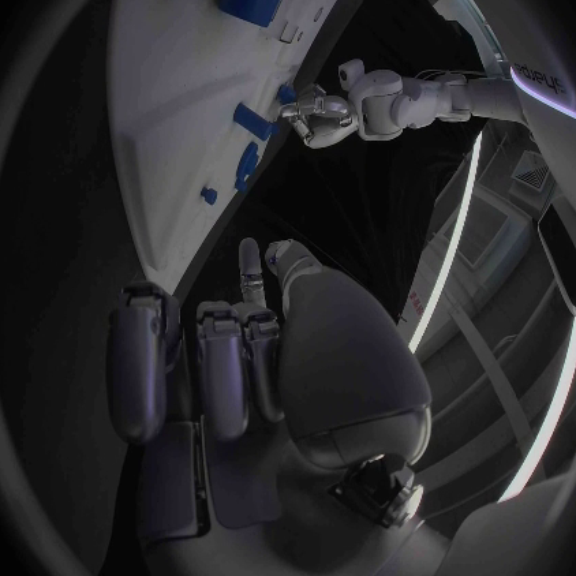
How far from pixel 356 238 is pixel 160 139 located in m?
0.90

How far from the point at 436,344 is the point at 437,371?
0.29m

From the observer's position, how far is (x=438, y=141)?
809mm

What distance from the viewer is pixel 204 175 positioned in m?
0.15

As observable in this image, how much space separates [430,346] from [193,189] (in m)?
2.69

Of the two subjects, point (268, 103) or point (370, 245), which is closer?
point (268, 103)

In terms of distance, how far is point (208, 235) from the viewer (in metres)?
0.32

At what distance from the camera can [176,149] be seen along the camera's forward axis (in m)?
0.09

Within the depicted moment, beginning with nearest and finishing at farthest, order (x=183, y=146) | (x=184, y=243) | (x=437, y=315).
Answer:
(x=183, y=146) → (x=184, y=243) → (x=437, y=315)

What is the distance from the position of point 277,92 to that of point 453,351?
9.062ft

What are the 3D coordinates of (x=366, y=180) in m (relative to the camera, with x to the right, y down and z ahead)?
(0.375, -0.412, 0.779)

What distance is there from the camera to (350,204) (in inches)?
31.31

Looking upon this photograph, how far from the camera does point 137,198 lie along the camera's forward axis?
0.259 feet

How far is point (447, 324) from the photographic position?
177.6 cm

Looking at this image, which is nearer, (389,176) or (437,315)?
(389,176)

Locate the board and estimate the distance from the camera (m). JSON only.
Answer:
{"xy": [161, 148], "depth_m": 0.073}

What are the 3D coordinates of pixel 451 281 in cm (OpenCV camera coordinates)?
(194.4, -5.1, 167.9)

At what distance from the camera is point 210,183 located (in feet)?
0.60
